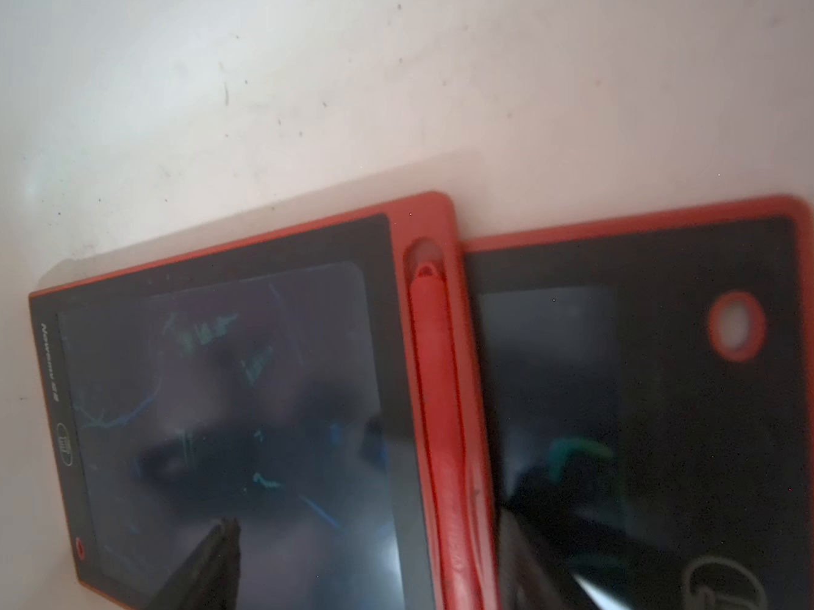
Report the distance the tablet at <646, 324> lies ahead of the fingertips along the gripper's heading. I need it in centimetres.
Roughly 0.8 cm
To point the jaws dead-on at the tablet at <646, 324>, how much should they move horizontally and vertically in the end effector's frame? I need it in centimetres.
Right: 5.4 cm, then up: 5.0 cm
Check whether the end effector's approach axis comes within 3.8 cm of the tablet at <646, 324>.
No
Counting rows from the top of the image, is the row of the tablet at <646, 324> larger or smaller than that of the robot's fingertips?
Smaller
